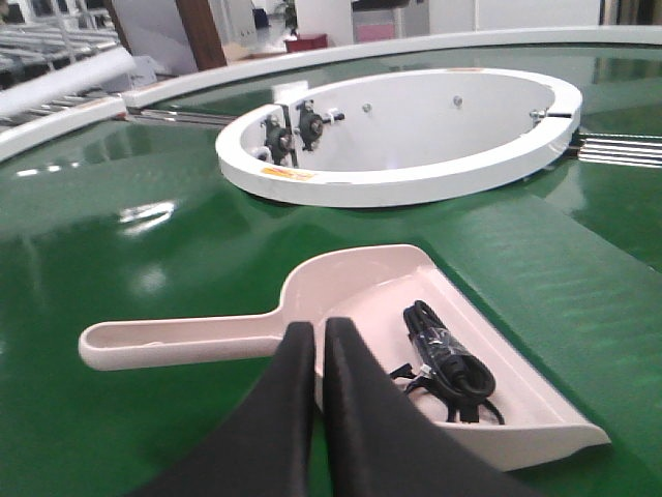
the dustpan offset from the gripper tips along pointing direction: 31.2 centimeters
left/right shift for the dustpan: 5.0 centimeters to the right
